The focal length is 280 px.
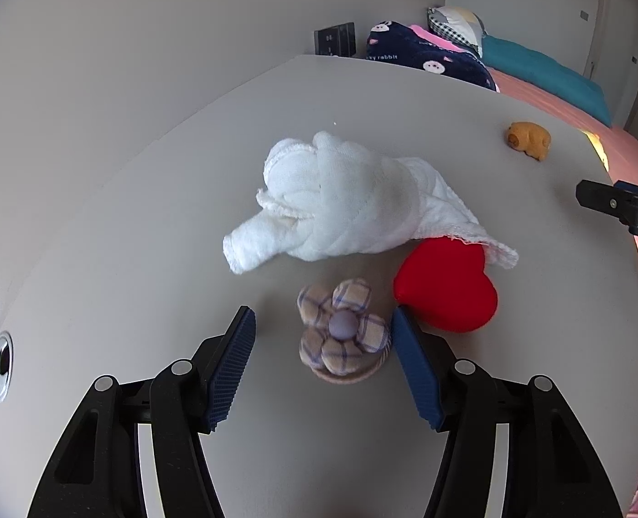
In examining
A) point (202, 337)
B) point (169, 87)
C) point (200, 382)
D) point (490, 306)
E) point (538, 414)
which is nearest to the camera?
point (538, 414)

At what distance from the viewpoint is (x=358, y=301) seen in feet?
0.367

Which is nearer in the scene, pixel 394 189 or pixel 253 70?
pixel 394 189

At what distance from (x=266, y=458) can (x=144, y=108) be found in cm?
30.6

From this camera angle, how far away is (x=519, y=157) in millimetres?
199

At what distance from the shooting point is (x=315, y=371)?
109 millimetres

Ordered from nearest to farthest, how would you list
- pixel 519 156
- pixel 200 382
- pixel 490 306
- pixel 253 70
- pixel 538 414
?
pixel 538 414
pixel 200 382
pixel 490 306
pixel 519 156
pixel 253 70

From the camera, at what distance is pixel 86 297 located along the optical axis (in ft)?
0.454

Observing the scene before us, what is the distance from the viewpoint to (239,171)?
0.196m

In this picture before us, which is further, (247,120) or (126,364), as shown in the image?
(247,120)

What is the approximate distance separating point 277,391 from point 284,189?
3.28 inches

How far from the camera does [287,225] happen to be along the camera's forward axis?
0.115m

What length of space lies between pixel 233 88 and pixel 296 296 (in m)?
0.313

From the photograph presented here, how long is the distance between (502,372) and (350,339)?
7.7 cm

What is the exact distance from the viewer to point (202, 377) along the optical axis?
7.4cm

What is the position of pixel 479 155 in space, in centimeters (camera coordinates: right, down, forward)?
(13.6, -8.7, 19.8)

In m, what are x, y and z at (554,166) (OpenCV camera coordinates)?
(0.231, -0.089, 0.194)

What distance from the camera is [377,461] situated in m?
0.089

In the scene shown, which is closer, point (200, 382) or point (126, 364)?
point (200, 382)

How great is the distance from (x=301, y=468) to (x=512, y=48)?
6.994ft

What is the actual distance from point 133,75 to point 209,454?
305 mm

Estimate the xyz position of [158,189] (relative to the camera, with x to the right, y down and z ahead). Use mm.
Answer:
(-127, -54, 193)

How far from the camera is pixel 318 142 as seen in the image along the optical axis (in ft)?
0.339
